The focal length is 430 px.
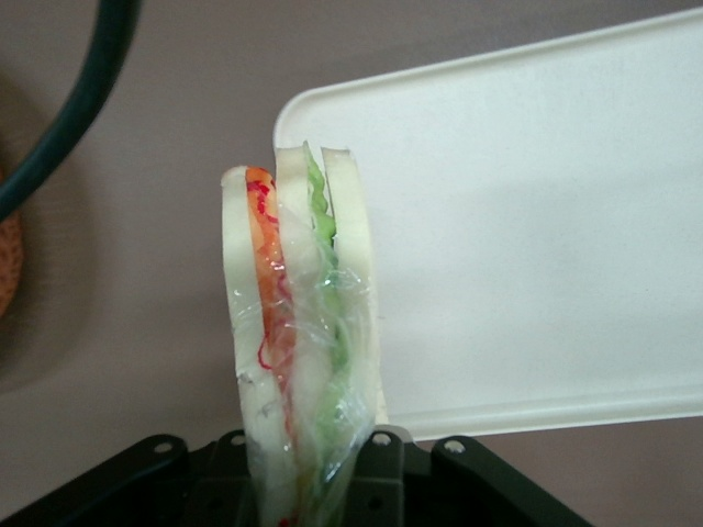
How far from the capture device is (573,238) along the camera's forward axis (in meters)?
0.297

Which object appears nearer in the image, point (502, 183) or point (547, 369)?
point (502, 183)

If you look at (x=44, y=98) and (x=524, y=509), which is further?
(x=44, y=98)

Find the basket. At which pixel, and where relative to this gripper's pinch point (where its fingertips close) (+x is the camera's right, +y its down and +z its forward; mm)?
[4, 259], offset (-236, -59, 137)

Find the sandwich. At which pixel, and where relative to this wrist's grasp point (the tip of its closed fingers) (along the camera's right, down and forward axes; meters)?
(297,329), offset (-0.006, -0.033, -0.028)

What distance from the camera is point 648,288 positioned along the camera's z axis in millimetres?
299

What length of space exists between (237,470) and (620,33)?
0.327 metres

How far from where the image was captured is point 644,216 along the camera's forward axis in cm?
29.0

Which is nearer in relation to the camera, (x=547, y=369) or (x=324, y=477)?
(x=324, y=477)

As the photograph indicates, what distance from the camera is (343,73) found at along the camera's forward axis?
0.294 meters

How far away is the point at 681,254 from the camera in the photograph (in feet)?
0.958

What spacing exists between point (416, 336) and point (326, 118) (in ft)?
0.565

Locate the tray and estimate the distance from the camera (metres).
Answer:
(528, 243), 0.301 metres

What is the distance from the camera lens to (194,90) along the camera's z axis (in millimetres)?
308

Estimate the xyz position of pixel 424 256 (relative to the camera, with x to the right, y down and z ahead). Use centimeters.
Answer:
(5.1, -0.9, 31.0)

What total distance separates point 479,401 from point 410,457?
236 mm

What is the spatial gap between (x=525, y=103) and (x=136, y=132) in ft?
0.920

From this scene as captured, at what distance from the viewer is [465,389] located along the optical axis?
327 millimetres

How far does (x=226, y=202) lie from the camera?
158 mm

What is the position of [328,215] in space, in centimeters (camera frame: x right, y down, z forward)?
(-1.0, -2.1, 16.6)
